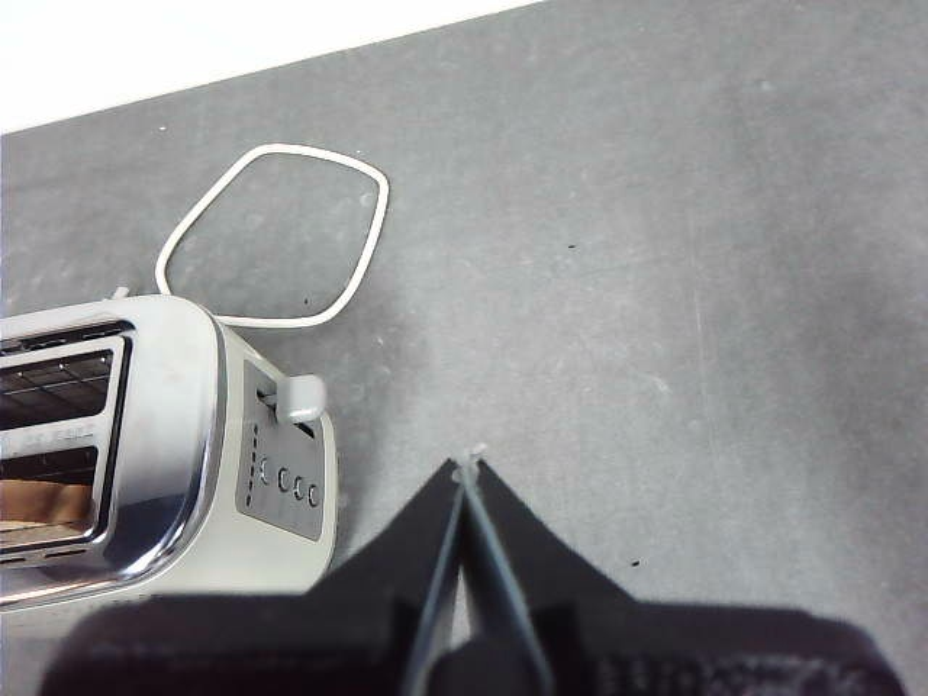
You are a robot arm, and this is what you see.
Input: How much more must the gripper move forward for its fingers to be level with the toaster at (161, 451)?
[A] 0.154 m
[B] 0.100 m
Output: A
Input: side-to-side offset of the toaster at (161, 451) from fingertips
[A] left by 0.147 m
[B] right by 0.147 m
Output: A
